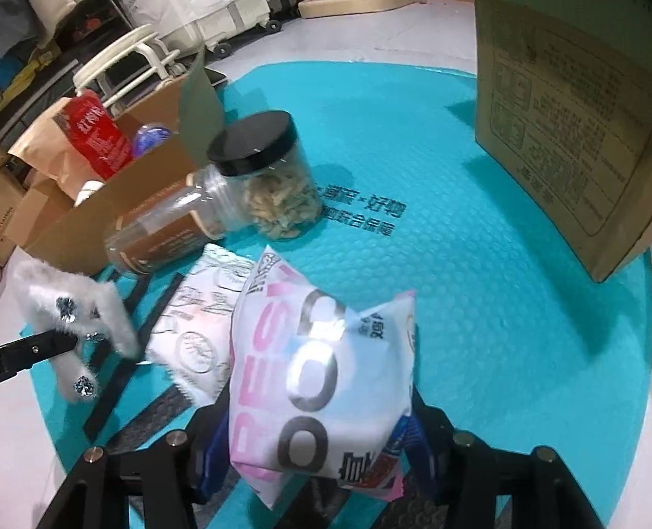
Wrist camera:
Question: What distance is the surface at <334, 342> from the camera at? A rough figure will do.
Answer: It's roughly 0.09 metres from the lens.

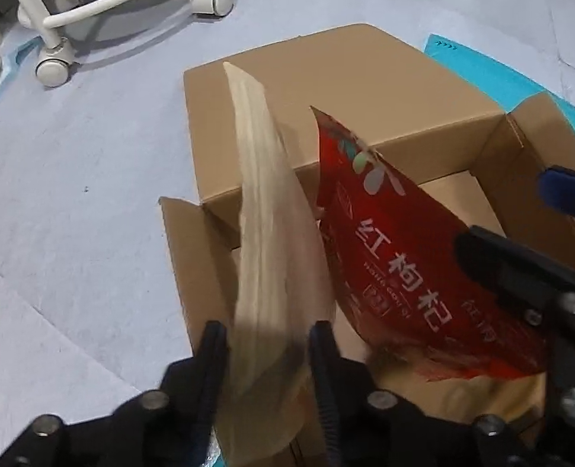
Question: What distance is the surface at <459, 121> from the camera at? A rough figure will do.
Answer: It's roughly 0.23 metres from the lens.

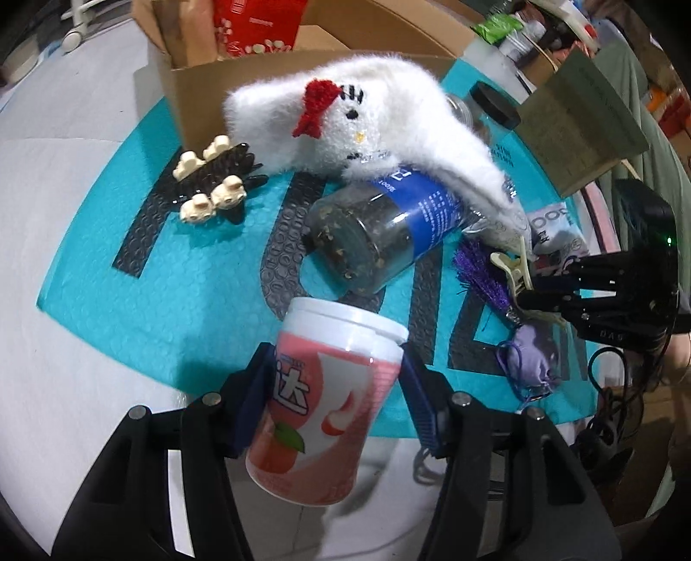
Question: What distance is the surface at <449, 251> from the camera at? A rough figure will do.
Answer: It's roughly 0.20 metres from the lens.

